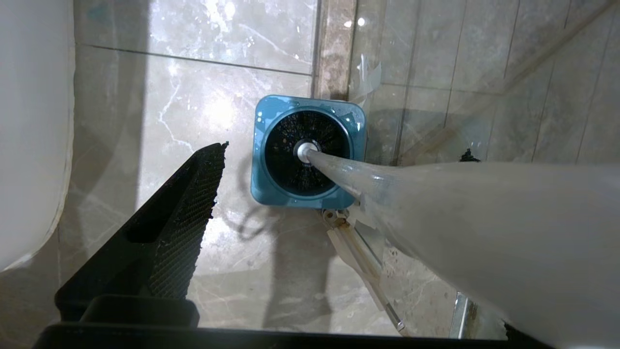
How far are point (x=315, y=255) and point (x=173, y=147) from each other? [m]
0.262 m
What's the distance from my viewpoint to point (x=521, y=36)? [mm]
421 mm
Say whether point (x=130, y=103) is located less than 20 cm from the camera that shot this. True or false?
false
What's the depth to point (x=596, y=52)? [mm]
439 mm
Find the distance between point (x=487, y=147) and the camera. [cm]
43.7 cm
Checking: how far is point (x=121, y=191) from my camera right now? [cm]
42.9 cm
